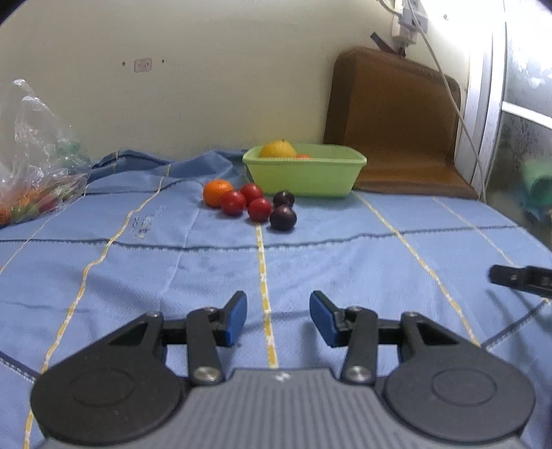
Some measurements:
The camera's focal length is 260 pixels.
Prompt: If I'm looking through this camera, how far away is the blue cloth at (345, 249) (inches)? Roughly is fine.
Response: 9 in

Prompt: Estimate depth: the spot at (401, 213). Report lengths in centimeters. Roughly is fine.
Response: 33 cm

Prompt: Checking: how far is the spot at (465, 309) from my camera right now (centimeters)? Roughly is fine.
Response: 17 cm

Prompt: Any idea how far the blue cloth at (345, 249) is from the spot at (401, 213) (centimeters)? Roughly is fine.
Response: 14 cm

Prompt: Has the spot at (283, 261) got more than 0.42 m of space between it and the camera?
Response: no

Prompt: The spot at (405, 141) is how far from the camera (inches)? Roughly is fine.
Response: 19 in

